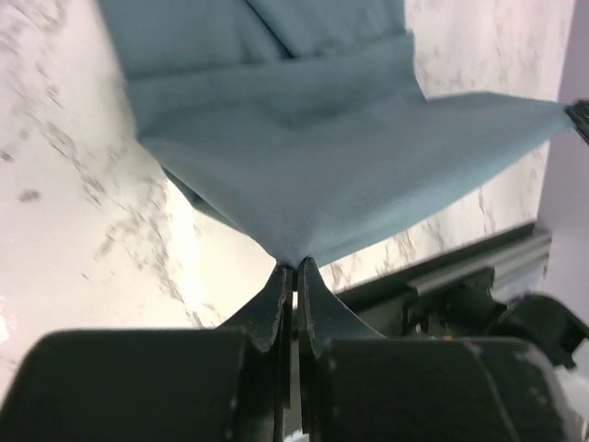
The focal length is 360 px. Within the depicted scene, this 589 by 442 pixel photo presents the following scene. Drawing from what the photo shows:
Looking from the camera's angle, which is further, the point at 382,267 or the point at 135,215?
the point at 382,267

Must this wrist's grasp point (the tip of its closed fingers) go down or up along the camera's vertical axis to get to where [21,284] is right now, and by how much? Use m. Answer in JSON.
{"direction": "down", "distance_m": 0.020}

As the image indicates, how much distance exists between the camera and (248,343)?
0.123ft

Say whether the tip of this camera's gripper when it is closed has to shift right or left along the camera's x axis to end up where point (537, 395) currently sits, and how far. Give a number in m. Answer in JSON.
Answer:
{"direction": "right", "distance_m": 0.022}

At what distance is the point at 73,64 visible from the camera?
0.21m

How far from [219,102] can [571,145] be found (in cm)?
63.4

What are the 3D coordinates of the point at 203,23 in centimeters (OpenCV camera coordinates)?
(-6.4, -13.3, 24.0)

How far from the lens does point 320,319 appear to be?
3.33 inches

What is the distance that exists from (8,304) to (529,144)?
357mm

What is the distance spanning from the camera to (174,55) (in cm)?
23.6

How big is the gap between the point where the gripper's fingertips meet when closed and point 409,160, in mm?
106

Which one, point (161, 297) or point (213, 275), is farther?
point (213, 275)

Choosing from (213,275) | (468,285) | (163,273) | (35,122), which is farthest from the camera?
(468,285)

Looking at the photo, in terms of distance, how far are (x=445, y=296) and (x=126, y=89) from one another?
44.4 centimetres

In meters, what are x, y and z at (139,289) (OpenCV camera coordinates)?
(-0.119, 0.050, 0.266)

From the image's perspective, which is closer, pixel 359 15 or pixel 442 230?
pixel 359 15

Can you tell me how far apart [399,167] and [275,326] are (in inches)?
5.97

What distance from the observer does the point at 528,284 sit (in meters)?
0.65

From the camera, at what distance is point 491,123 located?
248mm

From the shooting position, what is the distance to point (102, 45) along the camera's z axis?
21.9 cm

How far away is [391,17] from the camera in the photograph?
33.2 cm

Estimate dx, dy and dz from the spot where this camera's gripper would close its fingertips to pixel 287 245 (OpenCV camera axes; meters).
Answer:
(-0.003, -0.009, -0.003)

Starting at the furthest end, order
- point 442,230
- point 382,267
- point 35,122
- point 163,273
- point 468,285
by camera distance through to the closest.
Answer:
point 468,285
point 442,230
point 382,267
point 163,273
point 35,122

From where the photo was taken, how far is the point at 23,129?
207 millimetres

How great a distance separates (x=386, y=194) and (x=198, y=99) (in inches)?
5.75

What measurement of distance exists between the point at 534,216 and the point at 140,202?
622 millimetres

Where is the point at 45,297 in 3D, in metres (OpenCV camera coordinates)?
(-0.166, 0.049, 0.233)
